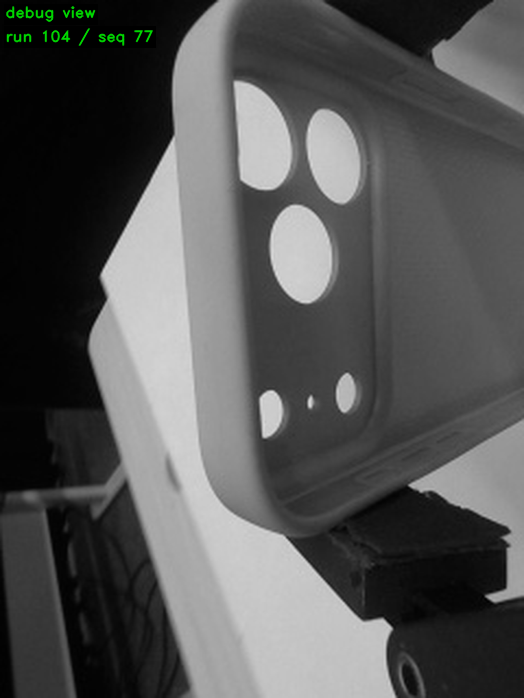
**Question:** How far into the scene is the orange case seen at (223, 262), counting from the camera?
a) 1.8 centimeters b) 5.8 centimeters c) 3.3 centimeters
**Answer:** b

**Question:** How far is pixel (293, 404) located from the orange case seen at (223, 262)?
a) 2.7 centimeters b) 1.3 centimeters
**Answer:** a

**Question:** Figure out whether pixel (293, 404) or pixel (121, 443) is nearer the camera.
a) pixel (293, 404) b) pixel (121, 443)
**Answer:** a

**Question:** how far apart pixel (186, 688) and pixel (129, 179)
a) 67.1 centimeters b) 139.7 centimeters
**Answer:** b

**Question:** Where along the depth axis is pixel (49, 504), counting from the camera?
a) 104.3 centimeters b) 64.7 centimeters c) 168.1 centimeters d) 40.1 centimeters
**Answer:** c

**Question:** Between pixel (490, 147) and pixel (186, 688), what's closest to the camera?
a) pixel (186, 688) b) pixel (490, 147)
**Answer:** b

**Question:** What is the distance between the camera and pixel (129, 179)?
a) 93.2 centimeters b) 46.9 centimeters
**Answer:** a

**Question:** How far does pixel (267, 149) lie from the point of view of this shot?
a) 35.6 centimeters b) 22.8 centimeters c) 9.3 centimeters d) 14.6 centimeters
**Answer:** a

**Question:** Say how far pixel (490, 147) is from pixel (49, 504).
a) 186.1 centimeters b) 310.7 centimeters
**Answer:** a

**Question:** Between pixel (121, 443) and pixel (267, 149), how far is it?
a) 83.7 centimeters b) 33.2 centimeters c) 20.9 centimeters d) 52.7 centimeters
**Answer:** b

